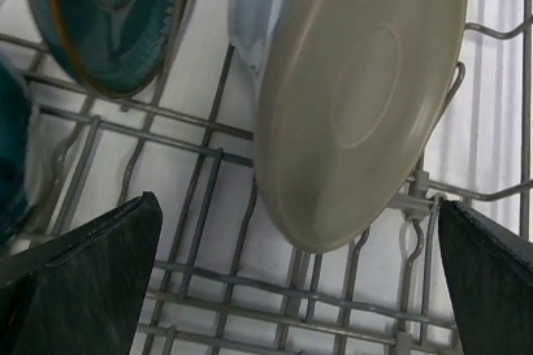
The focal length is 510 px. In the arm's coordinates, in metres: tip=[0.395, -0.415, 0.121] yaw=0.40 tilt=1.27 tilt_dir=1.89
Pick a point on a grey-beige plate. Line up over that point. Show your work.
Grey-beige plate: at (367, 42)
Where the gripper would land: (276, 233)
Error right in the picture ≈ 0.030 m
Error up in the picture ≈ 0.075 m
Picture right, in the arm's axes = (cos(yaw), sin(yaw)) = (cos(0.40), sin(0.40)) = (0.921, 0.389)
Picture up, in the arm's axes = (-sin(yaw), cos(yaw)) = (-0.389, 0.921)
Move = error right · picture right + error up · picture up = 0.030 · (0.921, 0.389) + 0.075 · (-0.389, 0.921) = (-0.002, 0.081) m
Goal = tip + move = (0.395, -0.415) + (-0.002, 0.081) = (0.393, -0.334) m
Distance to move = √((-0.002)² + 0.081²) = 0.081 m
Lined up already (within 0.02 m)? 0.081 ≥ 0.02, so no
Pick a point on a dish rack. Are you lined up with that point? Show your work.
Dish rack: at (274, 350)
Where the gripper would land: (276, 233)
Error right in the picture ≈ 0.013 m
Error up in the picture ≈ -0.039 m
Picture right, in the arm's axes = (cos(yaw), sin(yaw)) = (cos(0.40), sin(0.40)) = (0.921, 0.389)
Picture up, in the arm's axes = (-sin(yaw), cos(yaw)) = (-0.389, 0.921)
Move = error right · picture right + error up · picture up = 0.013 · (0.921, 0.389) + (-0.039) · (-0.389, 0.921) = (0.027, -0.031) m
Goal = tip + move = (0.395, -0.415) + (0.027, -0.031) = (0.422, -0.446) m
Distance to move = √(0.027² + (-0.031)²) = 0.041 m
Lined up (within 0.02 m)? 0.041 ≥ 0.02, so no
